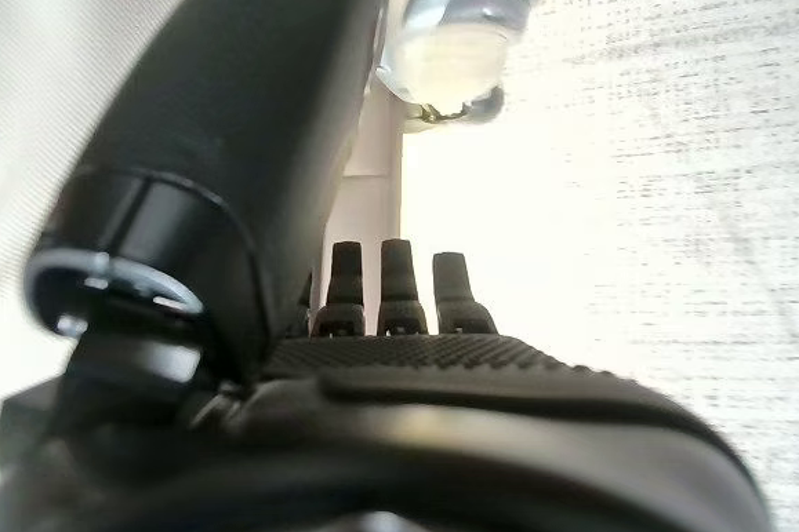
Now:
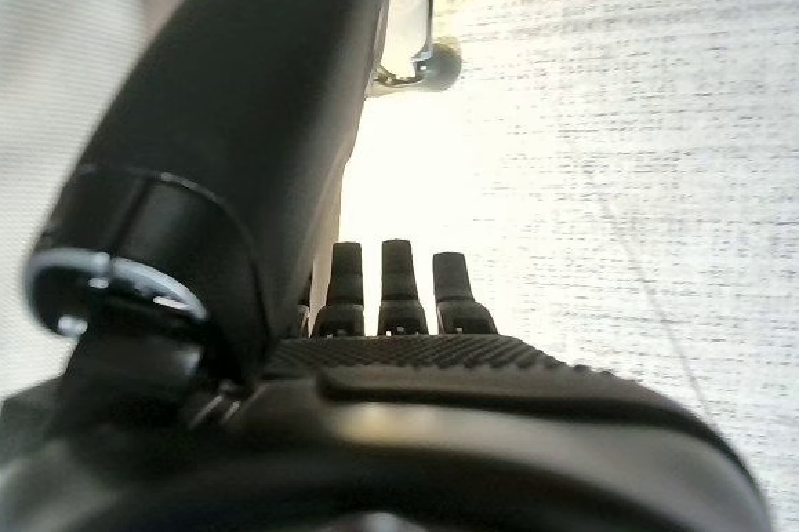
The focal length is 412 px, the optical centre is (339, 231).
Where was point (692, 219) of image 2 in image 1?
[757, 238]
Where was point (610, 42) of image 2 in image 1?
[658, 65]
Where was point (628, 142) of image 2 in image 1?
[685, 164]
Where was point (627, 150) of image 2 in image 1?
[685, 172]
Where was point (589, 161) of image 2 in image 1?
[647, 185]
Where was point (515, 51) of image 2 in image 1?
[560, 80]
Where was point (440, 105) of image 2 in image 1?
[485, 137]
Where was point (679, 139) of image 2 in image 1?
[738, 158]
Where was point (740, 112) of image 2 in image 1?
[798, 126]
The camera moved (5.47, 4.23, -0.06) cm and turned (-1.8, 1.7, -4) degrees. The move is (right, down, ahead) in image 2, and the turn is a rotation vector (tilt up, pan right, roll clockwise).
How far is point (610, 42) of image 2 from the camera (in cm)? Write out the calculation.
Match in image 1: (658, 65)
Lens distortion: small
Corrected for the turn = (658, 65) rotated by (1.8, -1.7, 4) degrees = (654, 76)
Shift in x = 654 - 610 = 44 px
Pixels from centre = 654 - 339 = 315 px
Depth = (focal length · move right - pixels from centre · move ahead) / shift = (412 · 5.47 - 315 · (-0.06)) / 44 = (2253.64 - (-18.9)) / 44 = 2272.54 / 44 = 51.6 cm
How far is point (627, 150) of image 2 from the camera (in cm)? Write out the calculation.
Match in image 1: (685, 172)
Lens distortion: small
Corrected for the turn = (685, 172) rotated by (1.8, -1.7, 4) degrees = (670, 184)
Shift in x = 670 - 627 = 43 px
Pixels from centre = 670 - 339 = 331 px
Depth = (focal length · move right - pixels from centre · move ahead) / shift = (412 · 5.47 - 331 · (-0.06)) / 43 = (2253.64 - (-19.86)) / 43 = 2273.5 / 43 = 52.9 cm
